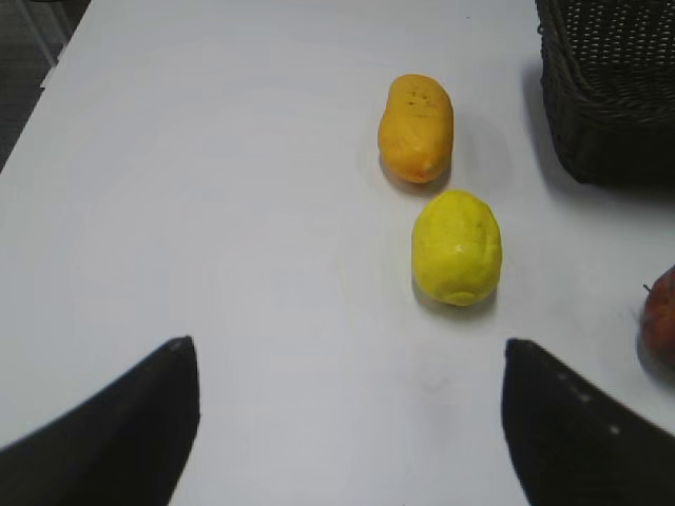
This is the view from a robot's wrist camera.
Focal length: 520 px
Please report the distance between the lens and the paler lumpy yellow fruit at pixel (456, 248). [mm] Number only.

291

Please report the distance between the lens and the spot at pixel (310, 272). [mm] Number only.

368

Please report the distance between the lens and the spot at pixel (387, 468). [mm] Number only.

284

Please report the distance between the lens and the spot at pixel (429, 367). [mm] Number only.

319

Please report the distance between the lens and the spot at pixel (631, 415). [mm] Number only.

85

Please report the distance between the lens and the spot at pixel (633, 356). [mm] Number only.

315

